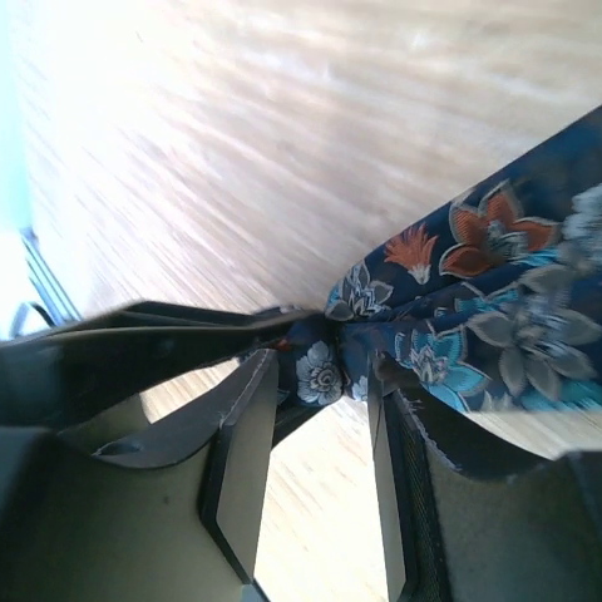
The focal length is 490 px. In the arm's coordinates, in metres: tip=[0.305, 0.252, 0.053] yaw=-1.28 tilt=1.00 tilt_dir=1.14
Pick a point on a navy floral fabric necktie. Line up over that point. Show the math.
Navy floral fabric necktie: pixel (566, 287)
Going straight down, the gripper lands at: (382, 339)
Error right in the picture ≈ 0.058 m
Error up in the picture ≈ 0.029 m
Picture right, in the arm's axes = (cos(yaw), sin(yaw)) = (cos(-1.28), sin(-1.28)) = (0.287, -0.958)
Picture up, in the arm's axes = (-sin(yaw), cos(yaw)) = (0.958, 0.287)
Move = error right × picture right + error up × picture up = 0.058 × (0.287, -0.958) + 0.029 × (0.958, 0.287) = (0.044, -0.047) m
New position = tip + move = (0.305, 0.252) + (0.044, -0.047) = (0.349, 0.205) m
Length of the move = √(0.044² + (-0.047)²) = 0.064 m
Lined up before moving (within 0.02 m)? 0.064 ≥ 0.02, so no
